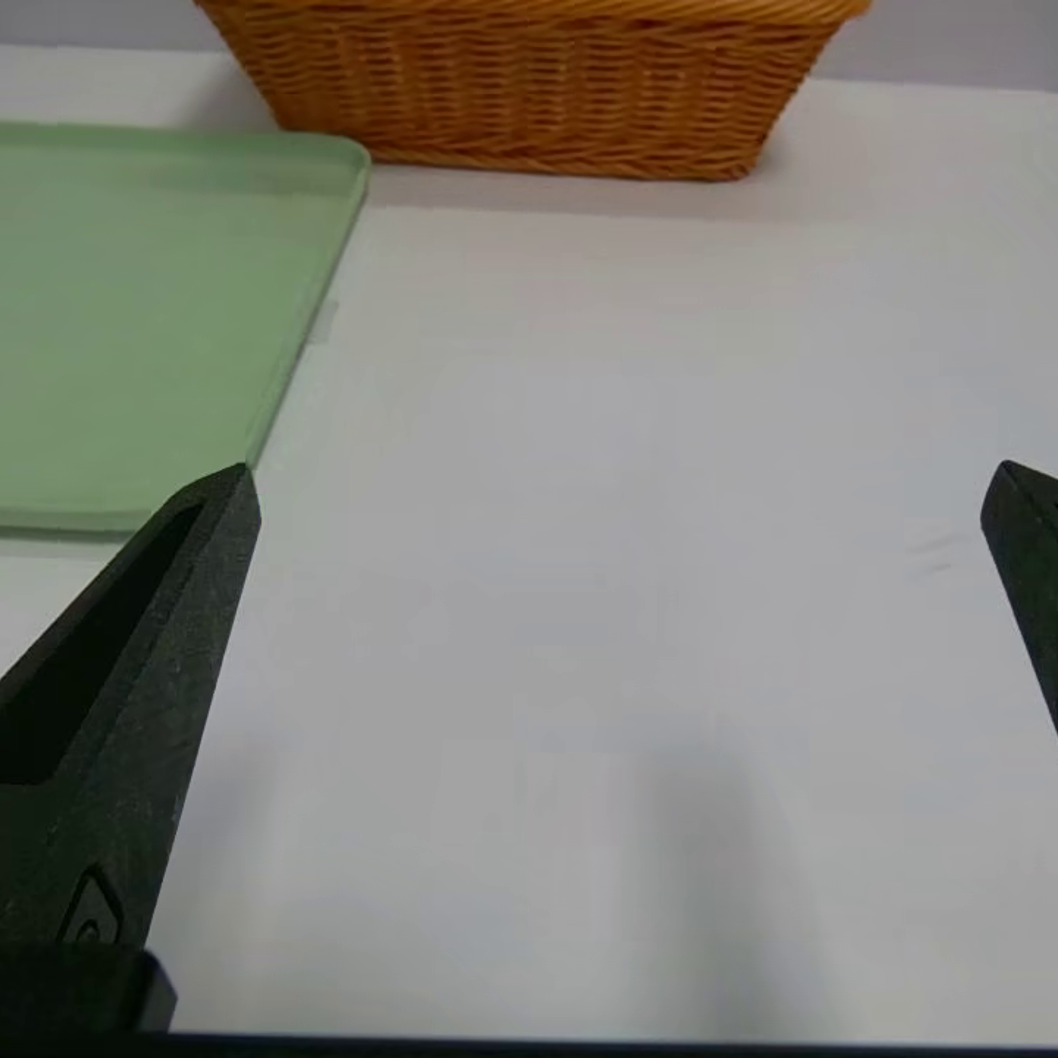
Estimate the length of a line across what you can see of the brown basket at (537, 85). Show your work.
Physical size ≈ 23.6 cm
Edge pixels: (259, 89), (797, 89)
Size in the image = 797 - 259 = 538 px
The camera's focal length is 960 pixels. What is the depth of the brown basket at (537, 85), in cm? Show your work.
Depth = focal length × physical size / size in the image = 960 × 23.6 / 538 = 42.1 cm
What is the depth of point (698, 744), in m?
0.22
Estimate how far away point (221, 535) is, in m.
0.10
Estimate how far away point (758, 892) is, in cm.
19.1
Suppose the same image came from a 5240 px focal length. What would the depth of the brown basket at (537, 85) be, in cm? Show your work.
Depth = focal length × physical size / size in the image = 5240 × 23.6 / 538 = 229.9 cm
